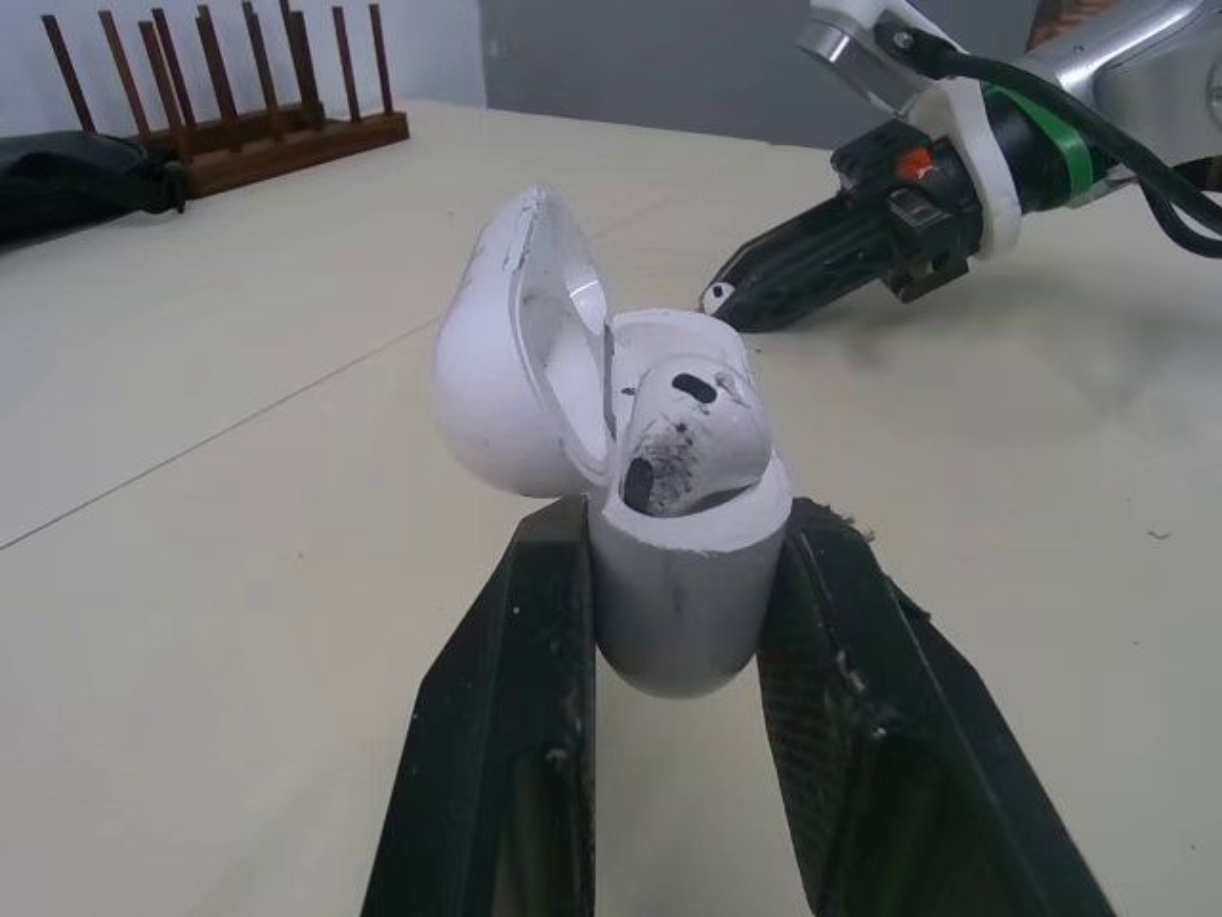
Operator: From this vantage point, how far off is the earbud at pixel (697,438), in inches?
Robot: 2.8 inches.
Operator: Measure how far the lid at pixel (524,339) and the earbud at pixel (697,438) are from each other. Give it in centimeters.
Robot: 1.9 centimeters.
